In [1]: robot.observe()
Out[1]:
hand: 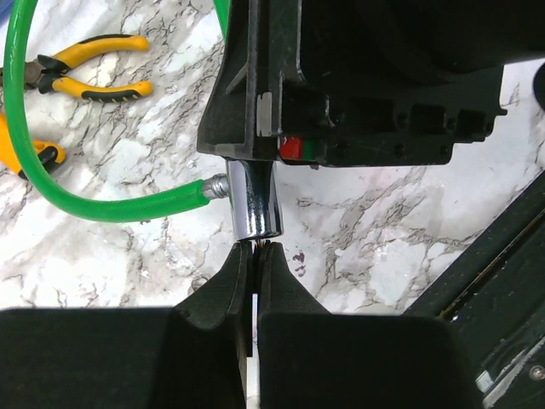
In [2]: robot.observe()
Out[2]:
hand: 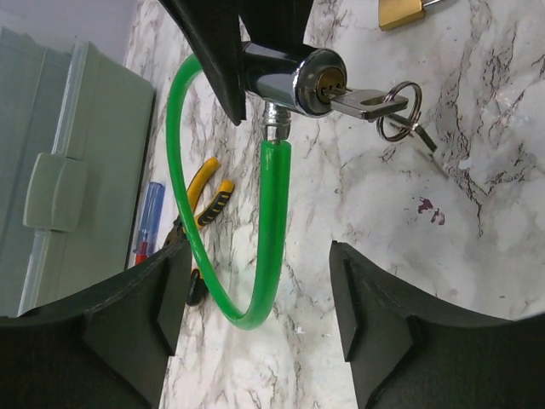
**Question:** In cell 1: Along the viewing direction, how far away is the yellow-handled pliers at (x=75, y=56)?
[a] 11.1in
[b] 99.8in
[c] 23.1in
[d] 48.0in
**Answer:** [a] 11.1in

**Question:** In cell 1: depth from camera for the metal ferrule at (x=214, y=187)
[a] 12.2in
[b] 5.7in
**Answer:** [b] 5.7in

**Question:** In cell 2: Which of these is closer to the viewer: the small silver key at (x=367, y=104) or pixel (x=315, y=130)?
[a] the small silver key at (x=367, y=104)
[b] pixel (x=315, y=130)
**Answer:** [a] the small silver key at (x=367, y=104)

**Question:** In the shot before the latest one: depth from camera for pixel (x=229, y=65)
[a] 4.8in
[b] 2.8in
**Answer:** [a] 4.8in

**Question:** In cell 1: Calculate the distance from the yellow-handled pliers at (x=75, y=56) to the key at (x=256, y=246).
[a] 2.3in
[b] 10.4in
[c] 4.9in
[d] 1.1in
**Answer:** [b] 10.4in

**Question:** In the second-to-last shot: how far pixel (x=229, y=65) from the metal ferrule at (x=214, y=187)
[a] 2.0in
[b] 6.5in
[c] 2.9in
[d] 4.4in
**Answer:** [a] 2.0in

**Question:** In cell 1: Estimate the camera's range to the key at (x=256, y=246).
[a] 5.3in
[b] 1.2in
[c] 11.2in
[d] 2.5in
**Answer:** [a] 5.3in

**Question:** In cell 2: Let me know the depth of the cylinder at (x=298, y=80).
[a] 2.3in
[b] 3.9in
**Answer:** [b] 3.9in

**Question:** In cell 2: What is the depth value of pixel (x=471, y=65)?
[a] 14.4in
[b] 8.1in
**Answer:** [b] 8.1in

